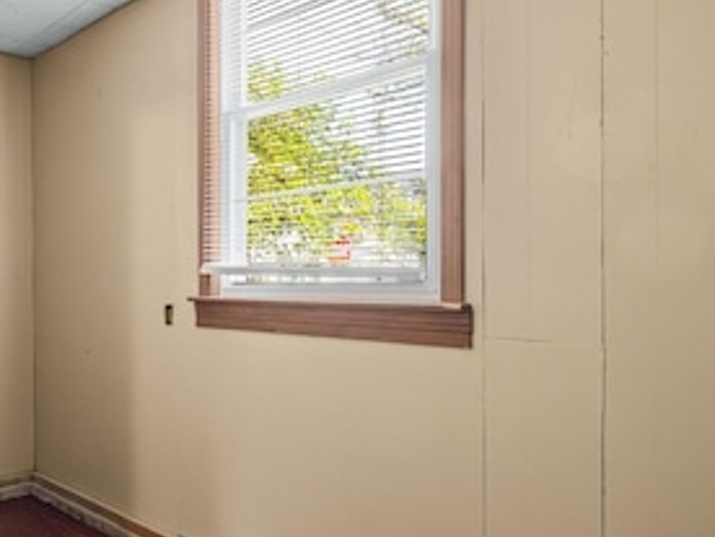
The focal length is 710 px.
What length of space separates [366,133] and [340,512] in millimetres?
1235

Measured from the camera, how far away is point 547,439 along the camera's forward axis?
197 cm

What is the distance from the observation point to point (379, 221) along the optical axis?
7.63ft

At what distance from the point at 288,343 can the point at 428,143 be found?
84 centimetres

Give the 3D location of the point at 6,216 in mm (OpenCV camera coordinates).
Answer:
(-1964, -295, 3658)

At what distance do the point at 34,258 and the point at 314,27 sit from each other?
7.37 ft

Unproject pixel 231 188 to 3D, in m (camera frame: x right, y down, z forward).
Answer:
(-0.50, -0.31, 2.75)

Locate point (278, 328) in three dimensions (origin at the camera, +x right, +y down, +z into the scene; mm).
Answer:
(-299, 215, 2555)

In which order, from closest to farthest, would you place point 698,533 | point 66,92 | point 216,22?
point 698,533
point 216,22
point 66,92

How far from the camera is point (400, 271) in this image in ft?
7.43

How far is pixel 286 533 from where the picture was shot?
253 cm

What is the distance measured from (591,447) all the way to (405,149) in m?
0.97

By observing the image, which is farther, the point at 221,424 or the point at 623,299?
the point at 221,424

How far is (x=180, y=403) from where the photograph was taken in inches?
116

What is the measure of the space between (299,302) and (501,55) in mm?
988

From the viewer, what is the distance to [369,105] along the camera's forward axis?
2350 millimetres

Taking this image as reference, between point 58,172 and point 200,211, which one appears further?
point 58,172

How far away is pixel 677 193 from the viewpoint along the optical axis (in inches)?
71.1

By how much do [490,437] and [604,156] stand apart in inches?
30.5

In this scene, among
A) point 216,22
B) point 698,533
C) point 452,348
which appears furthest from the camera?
point 216,22

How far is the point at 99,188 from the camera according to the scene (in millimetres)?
3323

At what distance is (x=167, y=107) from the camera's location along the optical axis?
9.75 ft
